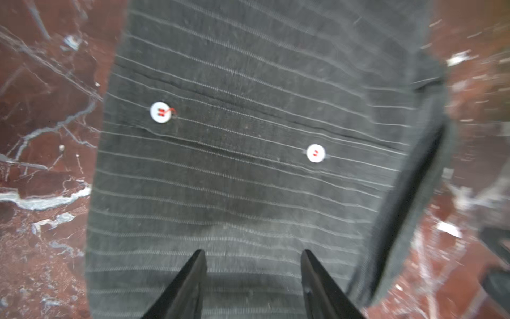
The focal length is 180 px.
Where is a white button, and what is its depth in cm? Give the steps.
Location: (160, 109)
Opposite edges: (150, 112), (171, 112)
Span in the image = 171 - 150 = 21 px
Real span ≈ 1.3 cm
Distance = focal length · real span / span in the image = 180 · 1.3 / 21 = 11.1 cm
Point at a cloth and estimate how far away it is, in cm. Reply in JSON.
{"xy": [279, 76], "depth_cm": 11.7}
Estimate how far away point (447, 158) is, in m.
0.174
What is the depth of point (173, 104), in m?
0.112
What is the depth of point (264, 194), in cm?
12.9
